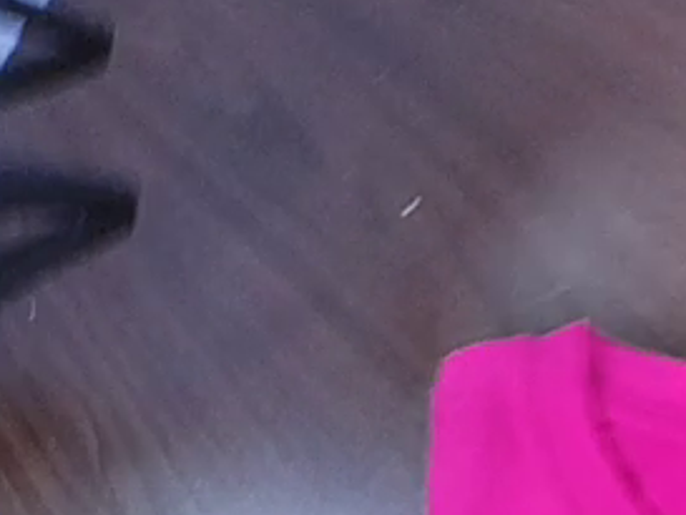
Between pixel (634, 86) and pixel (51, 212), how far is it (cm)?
about 22.0 cm
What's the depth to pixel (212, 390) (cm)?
about 37.4 cm
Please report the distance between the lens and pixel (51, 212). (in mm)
about 209 mm
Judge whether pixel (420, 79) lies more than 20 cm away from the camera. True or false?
true
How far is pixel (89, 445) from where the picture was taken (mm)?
about 406 mm
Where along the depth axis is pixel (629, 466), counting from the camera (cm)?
about 25.6 cm
